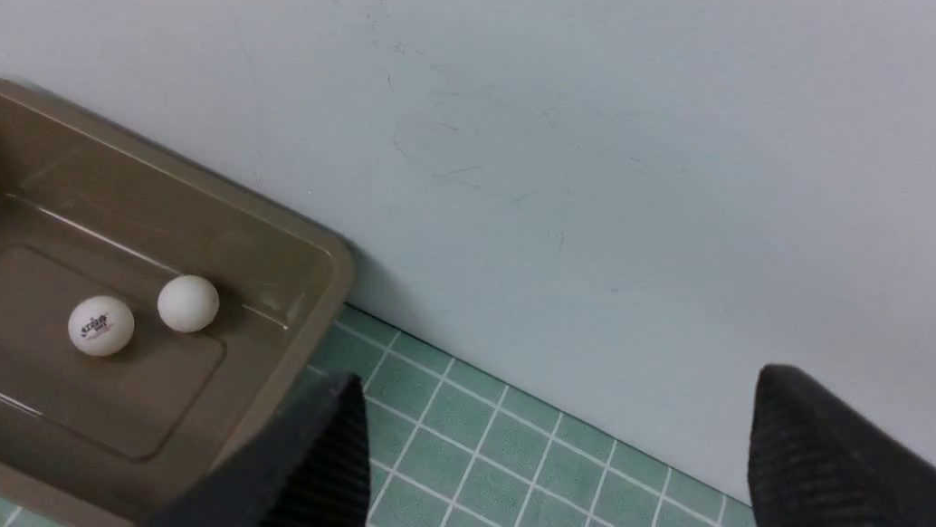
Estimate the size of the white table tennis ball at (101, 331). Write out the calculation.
Real size ≈ 4.0 cm
Opposite edges: (101, 296), (101, 356)
Size in pixels = 356 − 296 = 60 px
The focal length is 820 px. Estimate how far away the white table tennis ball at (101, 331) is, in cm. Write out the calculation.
Distance from the camera = focal length × real size / size in pixels = 820 × 4.0 / 60 = 54.7 cm
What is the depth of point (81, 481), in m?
0.521
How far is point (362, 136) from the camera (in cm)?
49.9
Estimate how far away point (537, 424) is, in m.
0.640
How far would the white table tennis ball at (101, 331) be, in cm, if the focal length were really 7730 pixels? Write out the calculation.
Distance from the camera = focal length × real size / size in pixels = 7730 × 4.0 / 60 = 515.3 cm
